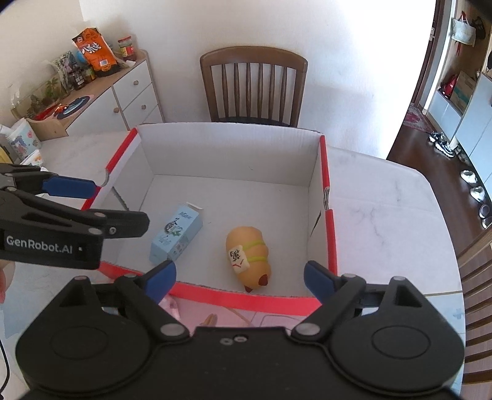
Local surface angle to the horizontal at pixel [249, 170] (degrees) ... 89°
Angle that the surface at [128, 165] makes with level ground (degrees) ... 87°
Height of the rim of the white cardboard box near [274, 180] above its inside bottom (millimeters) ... 106 millimetres
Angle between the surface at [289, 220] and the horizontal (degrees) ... 1°
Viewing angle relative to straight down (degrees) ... 37°
